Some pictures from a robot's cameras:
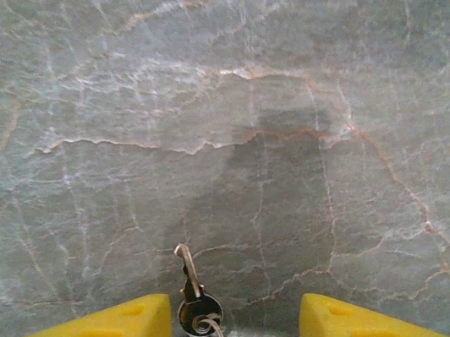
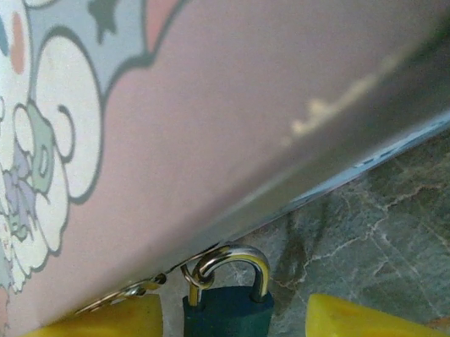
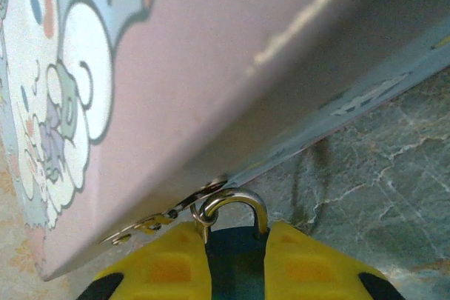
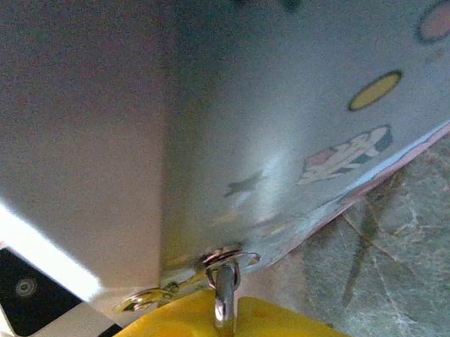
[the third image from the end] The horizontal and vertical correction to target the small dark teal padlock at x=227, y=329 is 2mm to the left and 6mm down.
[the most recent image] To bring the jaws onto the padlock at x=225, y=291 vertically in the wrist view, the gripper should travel 13mm up.
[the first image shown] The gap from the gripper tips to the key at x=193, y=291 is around 18mm.
